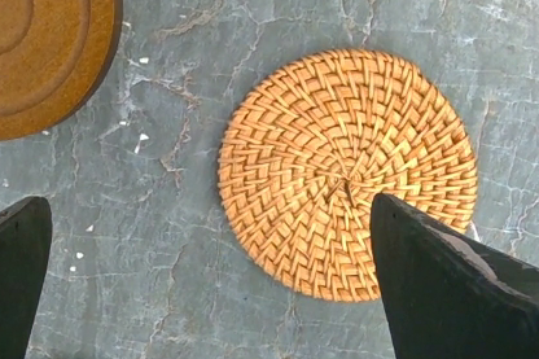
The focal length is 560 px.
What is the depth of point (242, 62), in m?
0.221
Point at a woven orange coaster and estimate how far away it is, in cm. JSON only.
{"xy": [346, 174], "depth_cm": 21.6}
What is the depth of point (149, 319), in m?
0.245
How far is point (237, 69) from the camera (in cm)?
22.2
